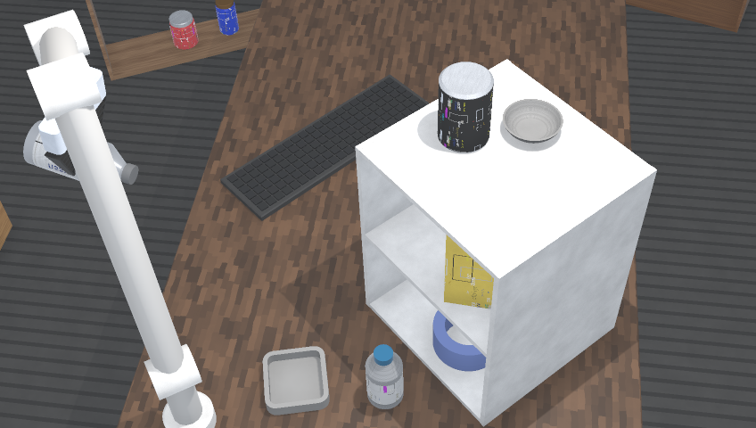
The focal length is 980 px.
### Give me the depth of the tray at [295, 381]. Use metres. Digits only.
1.59

### Is the point at [215, 271] or the bowl at [532, 120] the nearer one?
bowl at [532, 120]

### the depth at the keyboard at [320, 147] (metres)? Digits only.
1.91

### Tell me the distance from the viewpoint to the bottle at [384, 377]. Use metres. Digits only.
1.49

### Let me know the depth of the point at [237, 165]. Use metres. Digits only.
1.91

### Which is farther away in this picture, the point at [749, 49] or the point at [382, 395]?
point at [749, 49]

### Measured from the camera, is the point at [735, 77] farther than the point at [341, 336]? Reply YES or NO.
YES.

### Looking at this photo, what's the depth of the point at [394, 245] (metres)? Digits only.
1.51

